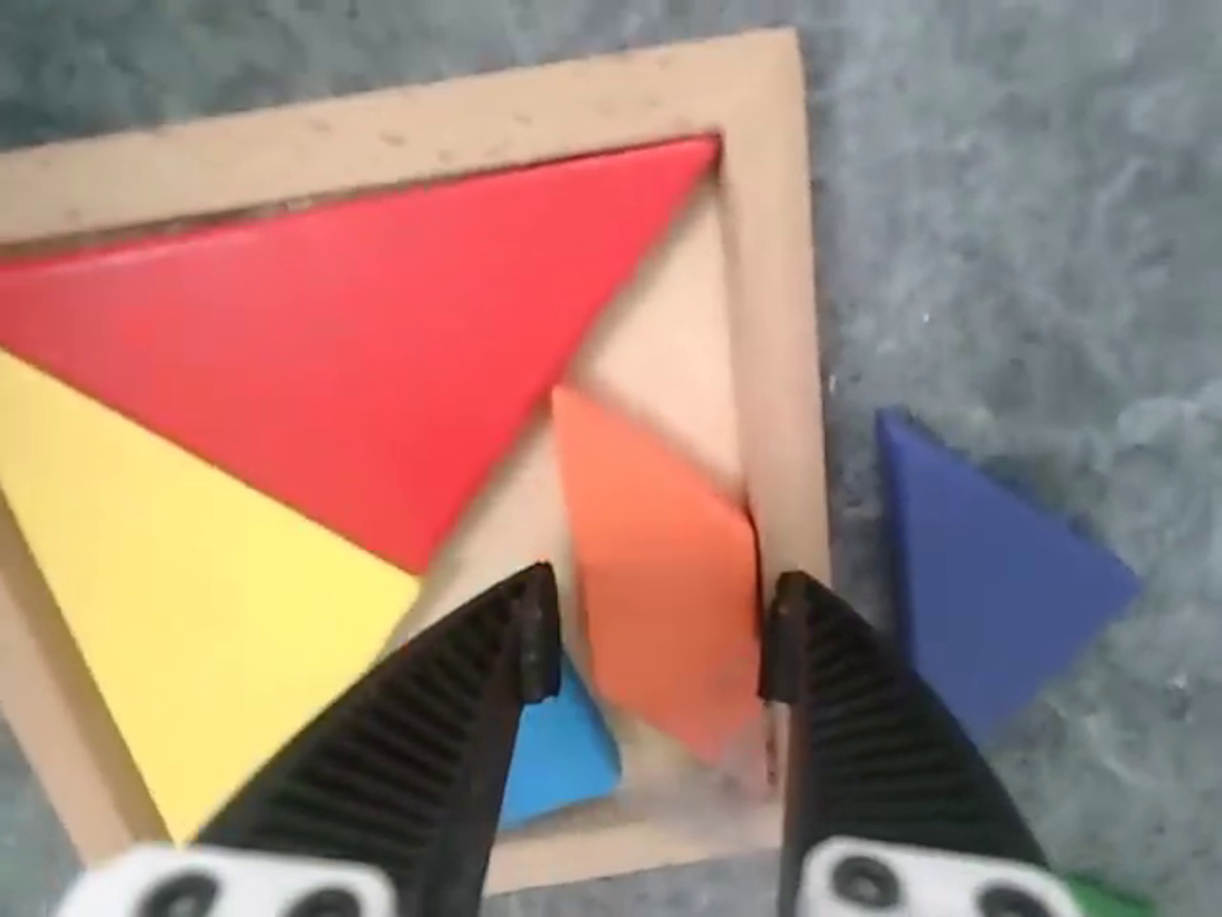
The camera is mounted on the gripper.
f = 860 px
**Question:** To get to the dark blue triangle seen at (984, 574) in this view, which way must the yellow triangle seen at (191, 614) slide, left or right?
**Answer:** Right.

**Question:** Is the 1cm finger gap too small to fit the orange parallelogram seen at (659, 553)? True or false?
**Answer:** True.

**Question:** To get the yellow triangle seen at (191, 614) over to the orange parallelogram seen at (659, 553), would it have to go right or left in the image?
**Answer:** Right.

**Question:** Considering the location of the yellow triangle seen at (191, 614), what displacement along the camera's left/right, up/down and forward/back would the red triangle seen at (361, 363) need to reach it? (in centimetres)
**Answer:** 3.1cm left; 3.7cm down; 1.6cm forward.

**Question:** To reach the red triangle seen at (361, 363) in this image, which way should the orange parallelogram seen at (659, 553) go vertically?
**Answer:** Up.

